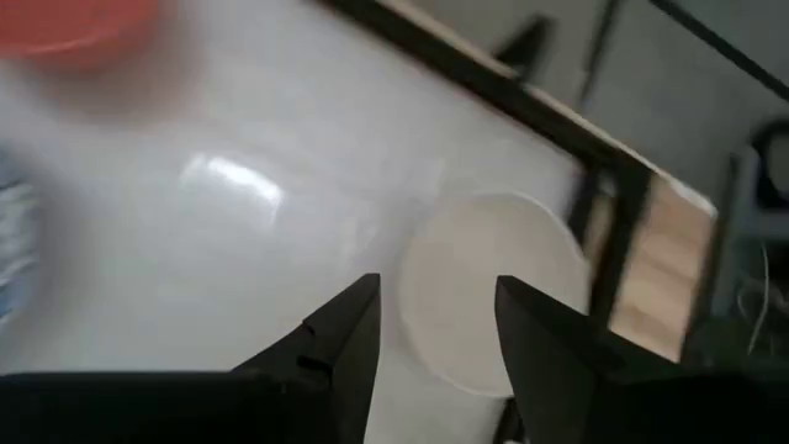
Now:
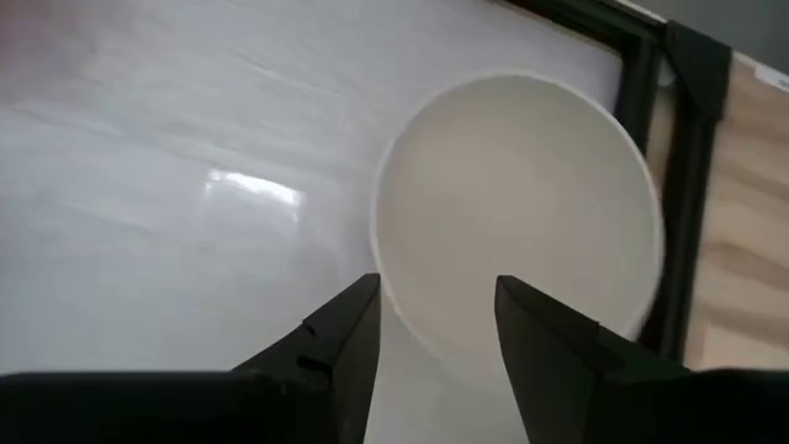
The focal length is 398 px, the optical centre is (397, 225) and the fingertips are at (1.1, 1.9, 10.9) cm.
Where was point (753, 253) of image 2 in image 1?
[650, 317]
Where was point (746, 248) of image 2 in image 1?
[649, 314]
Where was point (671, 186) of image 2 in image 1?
[604, 263]
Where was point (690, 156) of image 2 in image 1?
[619, 243]
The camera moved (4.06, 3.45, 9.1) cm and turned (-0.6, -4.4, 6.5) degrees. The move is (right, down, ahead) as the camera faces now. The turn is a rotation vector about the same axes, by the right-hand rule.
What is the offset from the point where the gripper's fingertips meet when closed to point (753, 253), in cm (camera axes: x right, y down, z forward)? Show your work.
Same point in image 1: (650, 317)
Lens distortion: small
Without the rotation = (650, 317) rotated by (0.6, 4.4, -6.5) degrees = (704, 285)
Shift in x = 704 - 753 = -49 px
Pixels from centre = 704 - 397 = 307 px
Depth = (focal length · move right - pixels from centre · move ahead) / shift = (398 · 4.06 - 307 · 9.1) / (-49) = (1615.88 - 2793.7) / (-49) = -1177.82 / (-49) = 24.0 cm
Right of the camera ≈ 21.8 cm
Down from the camera ≈ 1.7 cm
From the fingertips = (right, down, depth) - fingertips = (21.8, 1.7, 24.0) - (1.1, 1.9, 10.9) = (20.7, -0.2, 13.1) cm
Between the fingers? no
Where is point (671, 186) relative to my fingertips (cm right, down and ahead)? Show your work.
Same point in image 1: (604, 263)
Lens distortion: small
Without the rotation = (604, 263) rotated by (0.6, 4.4, -6.5) degrees = (647, 234)
Shift in y = 234 - 186 = 48 px
Pixels from centre = 234 - 225 = 9 px
Depth = (focal length · move down - pixels from centre · move ahead) / shift = (398 · 3.45 - 9 · 9.1) / 48 = (1373.1 - 81.9) / 48 = 1291.2 / 48 = 26.9 cm
Right of the camera ≈ 18.7 cm
Down from the camera ≈ -2.6 cm
From the fingertips = (right, down, depth) - fingertips = (18.7, -2.6, 26.9) - (1.1, 1.9, 10.9) = (17.6, -4.5, 16.0) cm
Between the fingers? no
